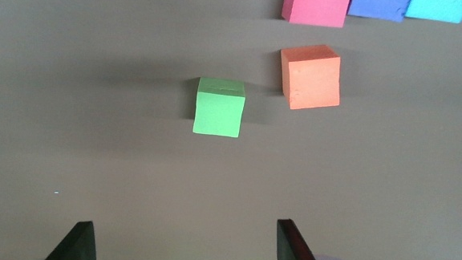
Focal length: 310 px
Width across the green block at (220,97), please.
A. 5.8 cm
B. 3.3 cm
A. 5.8 cm
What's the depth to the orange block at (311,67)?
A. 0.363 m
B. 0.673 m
A. 0.363 m
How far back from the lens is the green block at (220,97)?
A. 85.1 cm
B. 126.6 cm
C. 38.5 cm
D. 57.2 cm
C. 38.5 cm
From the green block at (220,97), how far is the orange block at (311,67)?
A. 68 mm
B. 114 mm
B. 114 mm
